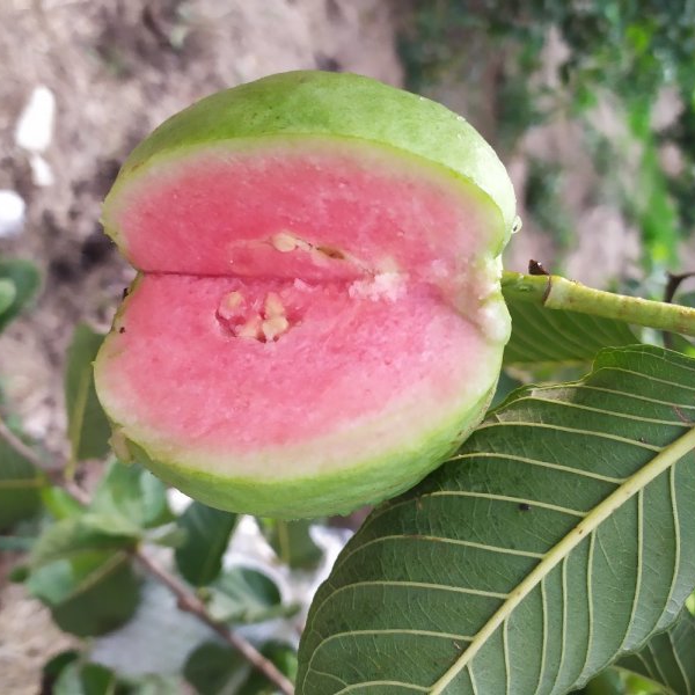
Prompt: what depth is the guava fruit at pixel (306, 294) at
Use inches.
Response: 9.2 in

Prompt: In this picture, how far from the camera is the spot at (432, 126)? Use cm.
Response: 21.3 cm

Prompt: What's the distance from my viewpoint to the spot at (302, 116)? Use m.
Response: 0.210 m

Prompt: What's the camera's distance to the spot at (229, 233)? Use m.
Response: 0.230 m

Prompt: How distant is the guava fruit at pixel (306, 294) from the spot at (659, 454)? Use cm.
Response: 7.4 cm

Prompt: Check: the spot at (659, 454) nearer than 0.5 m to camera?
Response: yes

